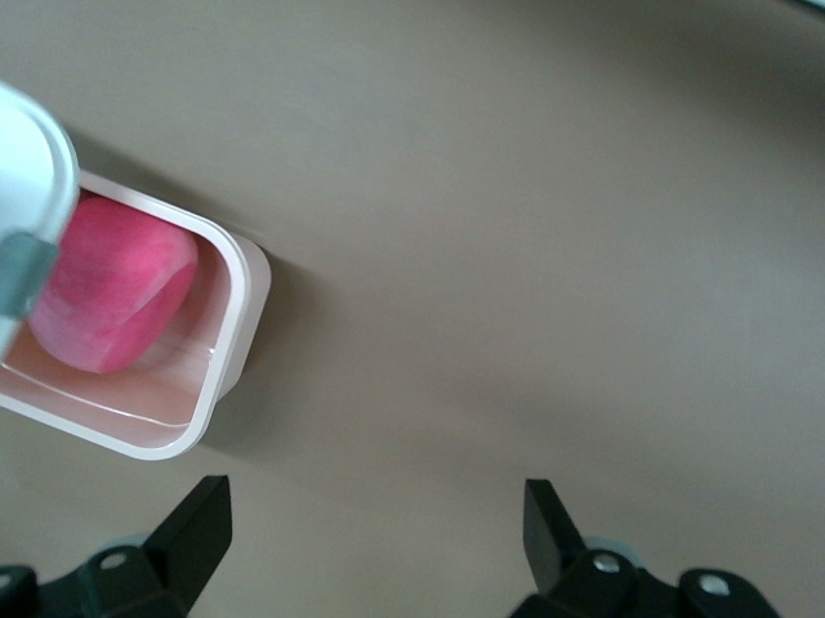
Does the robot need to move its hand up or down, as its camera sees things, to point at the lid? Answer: Up
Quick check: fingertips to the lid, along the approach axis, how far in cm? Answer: Approx. 24.1 cm
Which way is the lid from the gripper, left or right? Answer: Left
